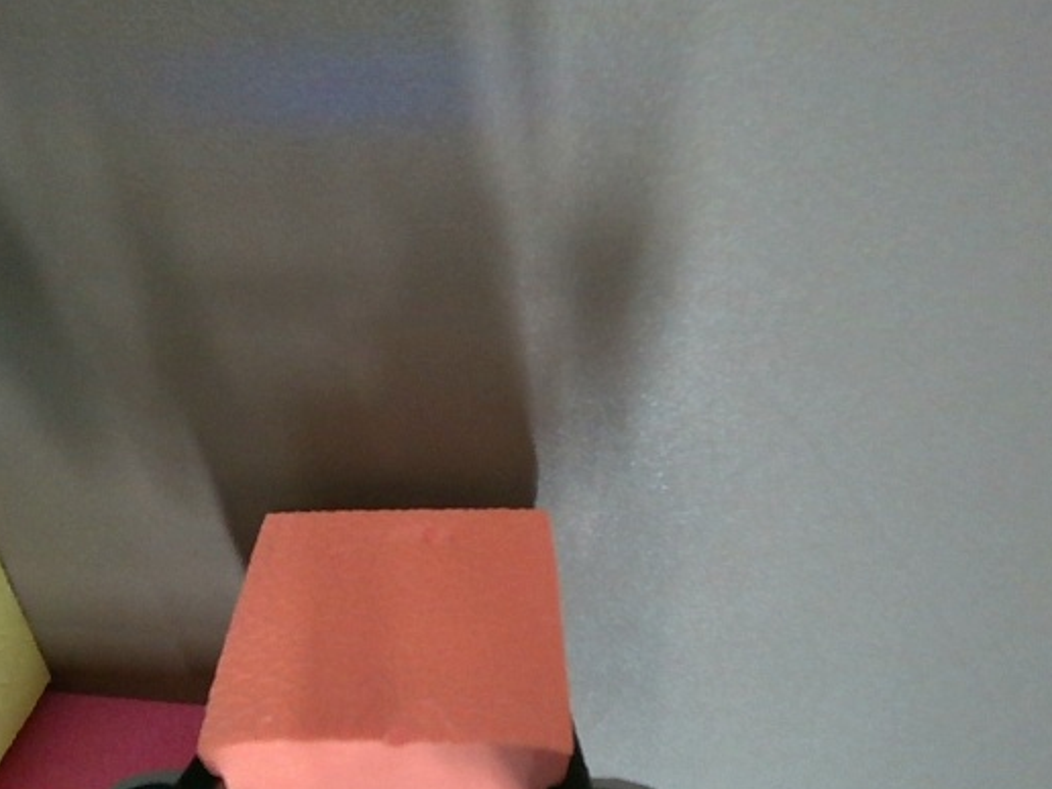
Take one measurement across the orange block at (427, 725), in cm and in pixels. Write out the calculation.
Physical size ≈ 5.7 cm
Opposite edges: (204, 725), (569, 725)
Size in the image = 569 - 204 = 365 px
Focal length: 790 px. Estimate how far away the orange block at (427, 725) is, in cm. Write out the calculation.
Depth = focal length · physical size / size in the image = 790 · 5.7 / 365 = 12.3 cm
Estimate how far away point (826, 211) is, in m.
0.136
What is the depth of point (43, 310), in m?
0.153
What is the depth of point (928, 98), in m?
0.126
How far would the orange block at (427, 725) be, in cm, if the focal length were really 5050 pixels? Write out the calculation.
Depth = focal length · physical size / size in the image = 5050 · 5.7 / 365 = 78.9 cm
